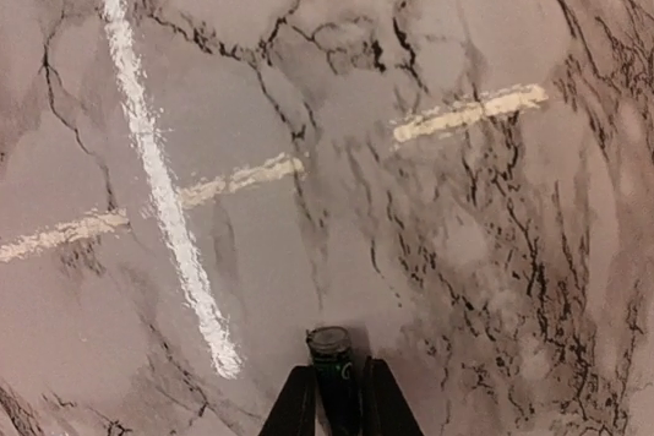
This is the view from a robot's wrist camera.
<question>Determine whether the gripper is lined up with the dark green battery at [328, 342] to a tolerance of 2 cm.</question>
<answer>Yes</answer>
